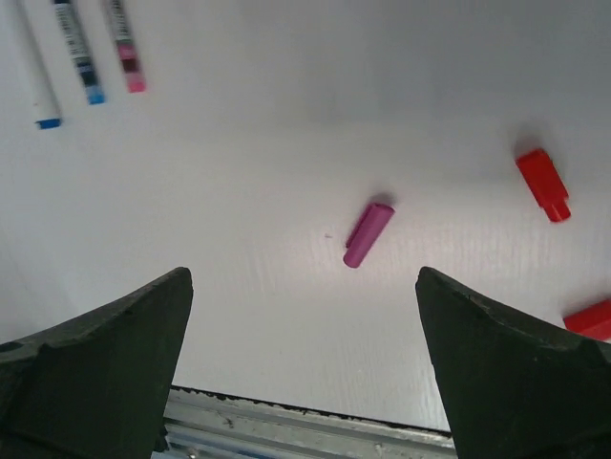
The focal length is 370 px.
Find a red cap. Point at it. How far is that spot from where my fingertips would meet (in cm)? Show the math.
Where the fingertips would meet: at (303, 271), depth ~ 14.9 cm
Red cap: at (537, 169), depth ~ 16.2 cm
Forward = object depth - fingertip depth = 16.2 - 14.9 = 1.3 cm
Right of the fingertips ~ 10.3 cm
Down from the fingertips ~ -4.3 cm
Total distance = sqrt(forward**2 + right**2 + down**2) = sqrt(1.3**2 + 10.3**2 + (-4.3)**2) = 11.2 cm
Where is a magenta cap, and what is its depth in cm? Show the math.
Position in the image: (376, 215)
Edge pixels: (355, 227), (375, 240)
Size in pixels = sqrt((375 - 355)**2 + (240 - 227)**2) = 24 px
Physical size ~ 1.4 cm
Distance = focal length * physical size / size in pixels = 370 * 1.4 / 24 = 21.6 cm
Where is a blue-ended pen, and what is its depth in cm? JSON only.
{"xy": [79, 45], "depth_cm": 23.0}
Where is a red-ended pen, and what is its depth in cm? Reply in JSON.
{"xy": [119, 28], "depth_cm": 21.6}
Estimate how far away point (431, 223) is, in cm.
19.9
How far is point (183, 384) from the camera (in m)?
0.33
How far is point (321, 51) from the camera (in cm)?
18.7
